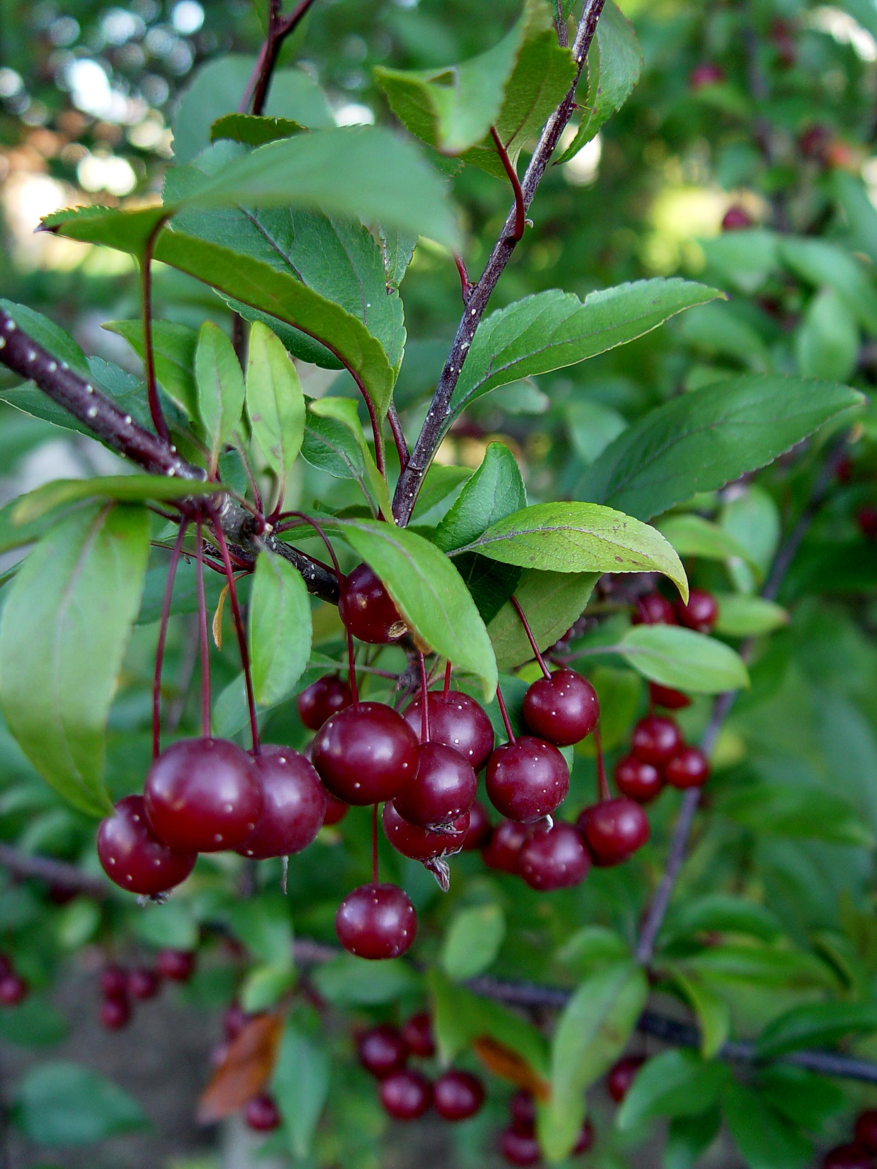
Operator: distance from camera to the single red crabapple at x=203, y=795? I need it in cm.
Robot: 12.5 cm, roughly.
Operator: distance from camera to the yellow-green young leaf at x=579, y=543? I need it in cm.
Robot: 14.3 cm, roughly.
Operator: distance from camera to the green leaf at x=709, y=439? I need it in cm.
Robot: 17.9 cm, roughly.
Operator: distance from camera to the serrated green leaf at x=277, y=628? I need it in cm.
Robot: 13.2 cm, roughly.
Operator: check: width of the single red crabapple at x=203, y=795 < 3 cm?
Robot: Yep
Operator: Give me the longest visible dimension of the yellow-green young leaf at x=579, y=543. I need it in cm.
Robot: My estimate is 2.8 cm.
